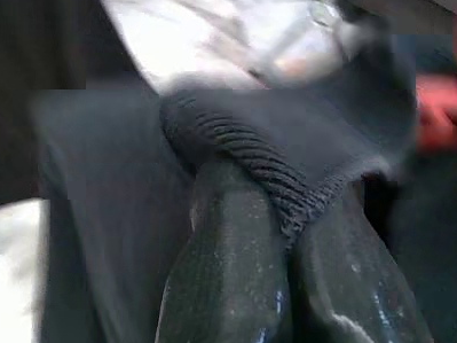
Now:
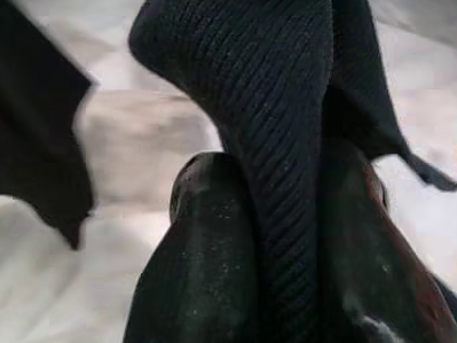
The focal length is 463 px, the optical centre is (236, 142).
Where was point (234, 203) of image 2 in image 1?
on the gripper
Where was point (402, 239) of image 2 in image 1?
on the gripper
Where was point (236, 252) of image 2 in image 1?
on the gripper
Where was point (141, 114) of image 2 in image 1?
hidden
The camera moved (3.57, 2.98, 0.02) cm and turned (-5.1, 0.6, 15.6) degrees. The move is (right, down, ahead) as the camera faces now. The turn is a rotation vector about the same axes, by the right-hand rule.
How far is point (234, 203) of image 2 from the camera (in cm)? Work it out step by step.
Same point in image 1: it moves with the camera, so can't triangulate
Estimated depth ≈ 6.7 cm
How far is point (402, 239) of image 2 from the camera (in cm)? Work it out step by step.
Same point in image 1: it moves with the camera, so can't triangulate
Estimated depth ≈ 6.3 cm
